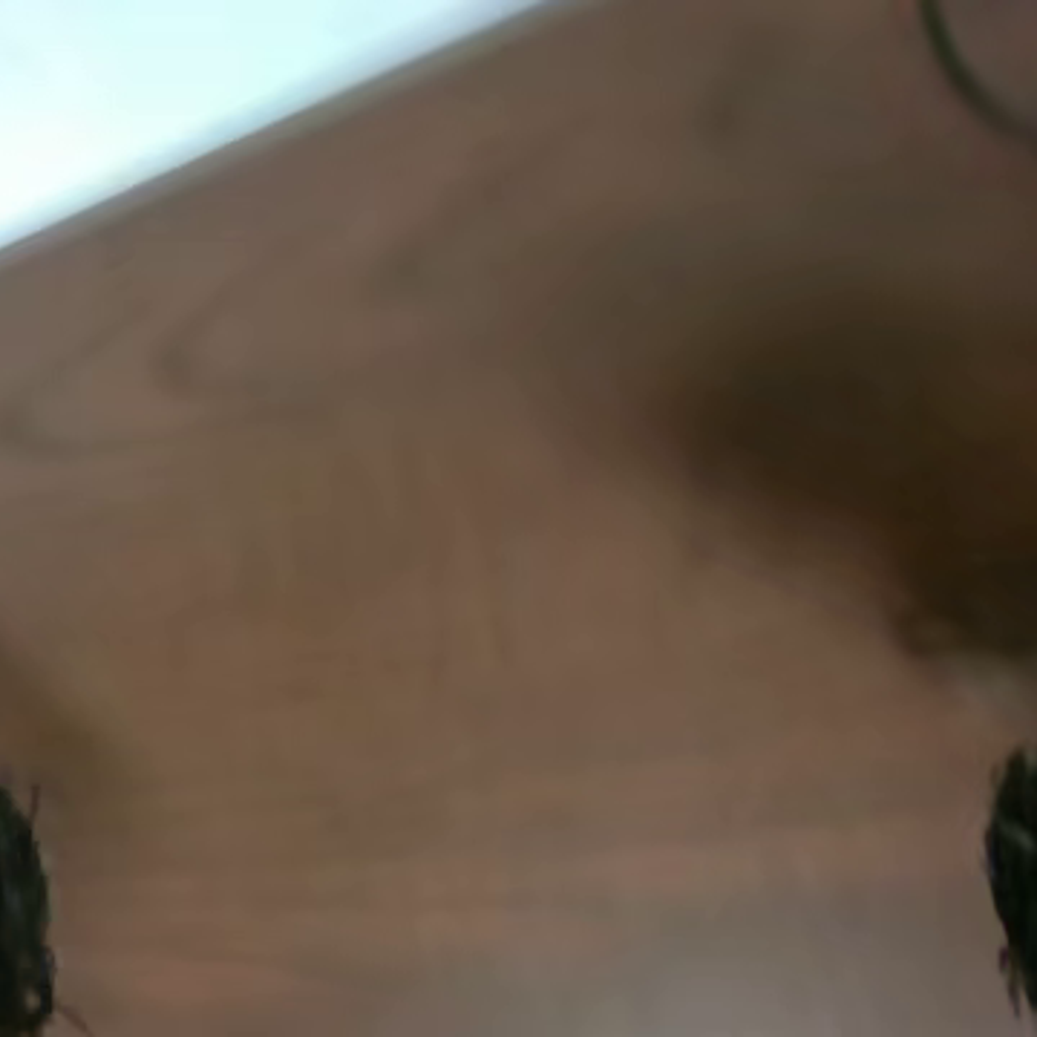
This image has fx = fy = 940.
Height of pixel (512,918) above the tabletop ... 0cm
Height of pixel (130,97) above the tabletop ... 5cm
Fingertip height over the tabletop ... 19cm
